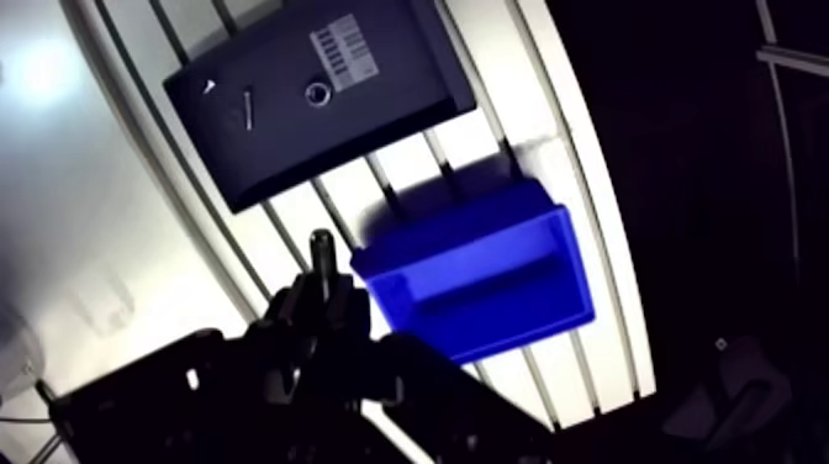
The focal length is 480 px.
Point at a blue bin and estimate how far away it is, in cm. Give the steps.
Pixel: (473, 274)
Edges: (449, 210), (501, 351)
Apparent size = √((501 − 449)² + (351 − 210)²) = 150 px
Real size ≈ 11.9 cm
Depth = focal length × real size / apparent size = 480 × 11.9 / 150 = 38.1 cm
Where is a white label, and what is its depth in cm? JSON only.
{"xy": [341, 46], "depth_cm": 32.5}
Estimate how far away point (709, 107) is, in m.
1.19
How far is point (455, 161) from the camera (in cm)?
36.8
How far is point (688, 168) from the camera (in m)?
1.27
